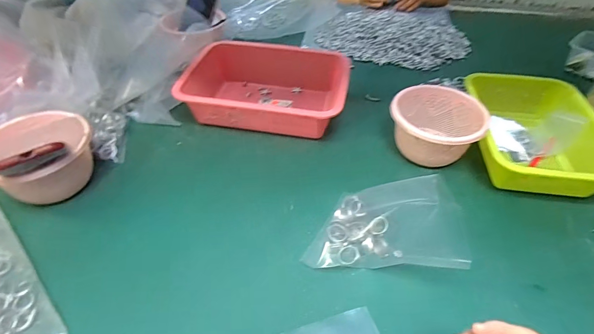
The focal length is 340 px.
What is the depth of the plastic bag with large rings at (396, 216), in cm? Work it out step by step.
Edge pixels: (300, 260), (471, 261)
Real span ≈ 24.4 cm
Apparent span = √((471 − 300)² + (261 − 260)²) = 171 px
Distance from the camera = focal length × real span ÷ apparent span = 340 × 24.4 ÷ 171 = 48.5 cm
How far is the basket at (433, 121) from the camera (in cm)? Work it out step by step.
Edge pixels: (390, 116), (490, 116)
Real span ≈ 16.7 cm
Apparent span = 490 − 390 = 100 px
Distance from the camera = focal length × real span ÷ apparent span = 340 × 16.7 ÷ 100 = 56.8 cm
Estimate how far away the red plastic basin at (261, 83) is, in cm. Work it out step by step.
Edge pixels: (175, 82), (344, 105)
Real span ≈ 33.6 cm
Apparent span = √((344 − 175)² + (105 − 82)²) = 171 px
Distance from the camera = focal length × real span ÷ apparent span = 340 × 33.6 ÷ 171 = 66.8 cm
